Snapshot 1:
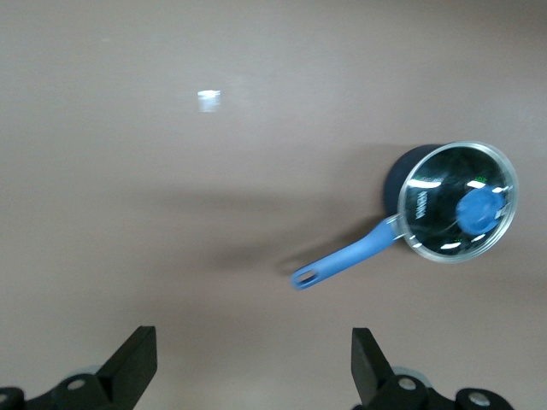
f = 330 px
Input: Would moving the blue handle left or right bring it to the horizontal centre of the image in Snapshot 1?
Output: left
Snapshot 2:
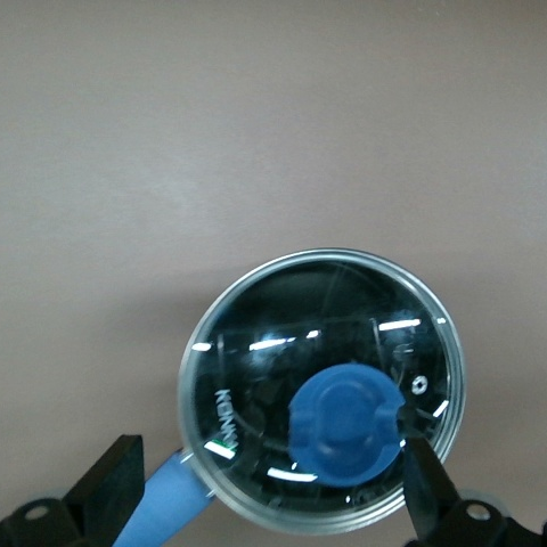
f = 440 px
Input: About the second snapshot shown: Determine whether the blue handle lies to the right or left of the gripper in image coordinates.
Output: left
